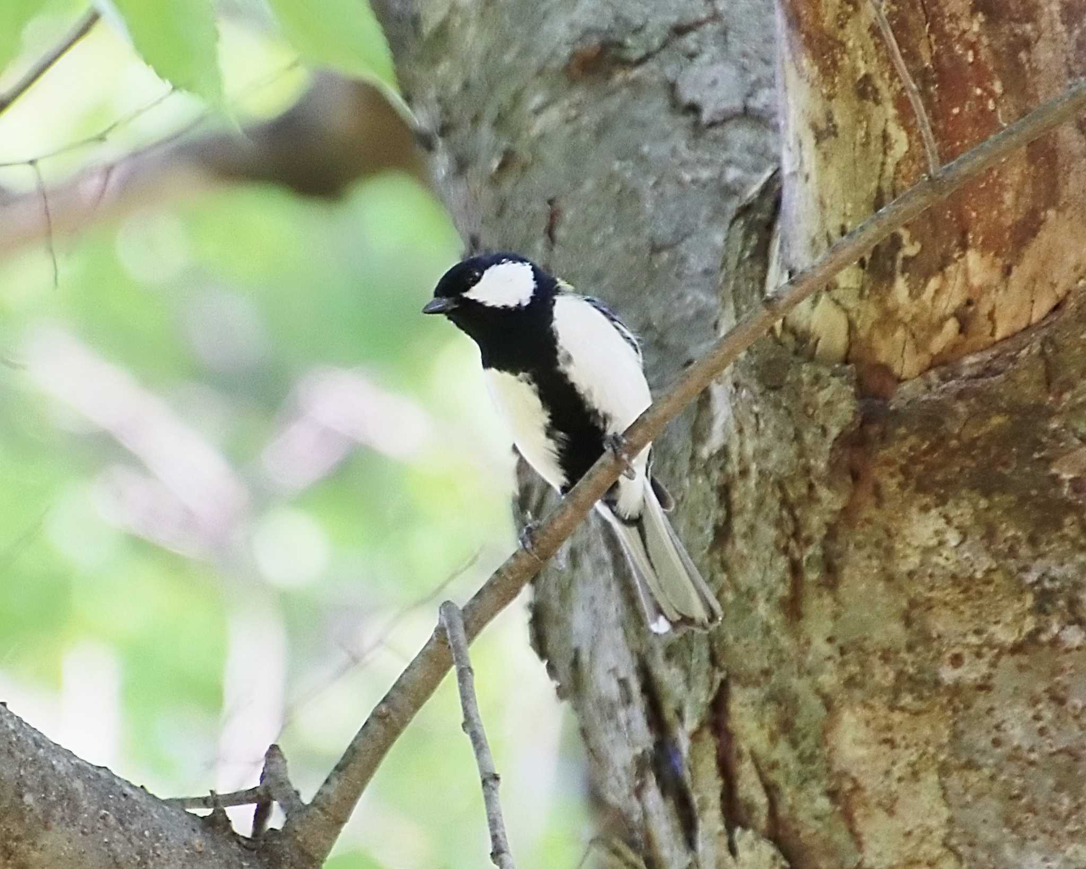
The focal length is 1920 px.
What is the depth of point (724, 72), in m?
0.555
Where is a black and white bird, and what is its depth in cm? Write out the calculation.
Location: (576, 409)
Edges: (484, 257), (703, 625)
Apparent span = sqrt((703 - 484)^2 + (625 - 257)^2) = 428 px
Physical span ≈ 13.0 cm
Distance from the camera = focal length * physical span / apparent span = 1920 * 13.0 / 428 = 58.3 cm
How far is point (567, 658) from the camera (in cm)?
52.9
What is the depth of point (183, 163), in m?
0.694
